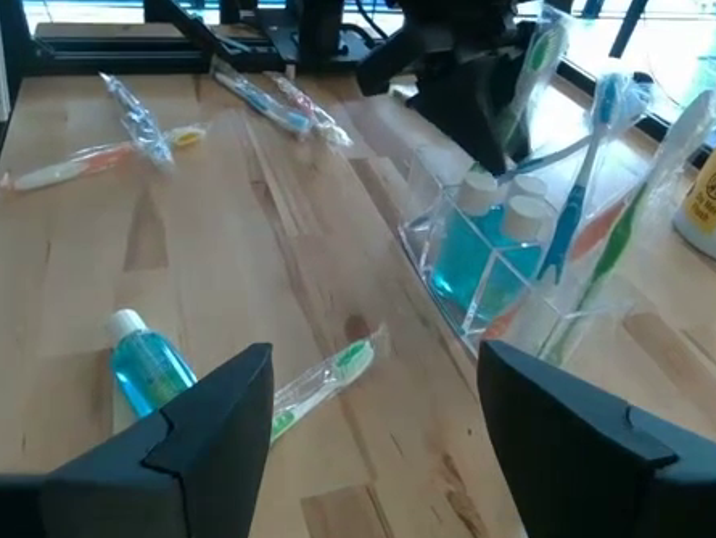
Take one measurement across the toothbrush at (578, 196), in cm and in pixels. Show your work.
Real size ≈ 11.9 cm
Edges: (554, 275), (617, 72)
Apparent size = sqrt((617 - 554)^2 + (275 - 72)^2) = 213 px
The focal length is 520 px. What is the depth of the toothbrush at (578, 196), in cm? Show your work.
Distance = focal length * real size / apparent size = 520 * 11.9 / 213 = 29.1 cm
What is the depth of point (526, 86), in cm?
31.5
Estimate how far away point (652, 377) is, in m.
0.351
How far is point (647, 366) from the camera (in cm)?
35.8
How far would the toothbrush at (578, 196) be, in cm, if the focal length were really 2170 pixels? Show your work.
Distance = focal length * real size / apparent size = 2170 * 11.9 / 213 = 121.2 cm
